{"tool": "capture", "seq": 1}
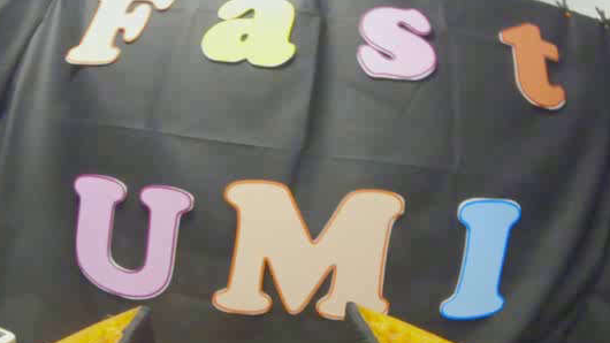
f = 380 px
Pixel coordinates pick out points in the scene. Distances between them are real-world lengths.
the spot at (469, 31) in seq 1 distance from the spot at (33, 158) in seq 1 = 116.1 cm
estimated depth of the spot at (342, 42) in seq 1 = 83.0 cm
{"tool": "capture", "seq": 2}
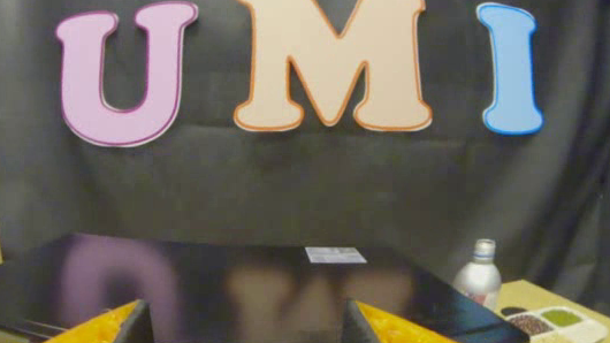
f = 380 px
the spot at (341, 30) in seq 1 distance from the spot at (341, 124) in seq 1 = 28.3 cm
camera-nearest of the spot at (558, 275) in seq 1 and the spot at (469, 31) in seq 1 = the spot at (558, 275) in seq 1
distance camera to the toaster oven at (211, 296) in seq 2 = 21.7 cm
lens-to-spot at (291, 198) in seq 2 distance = 64.0 cm
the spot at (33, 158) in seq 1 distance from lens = 76.0 cm
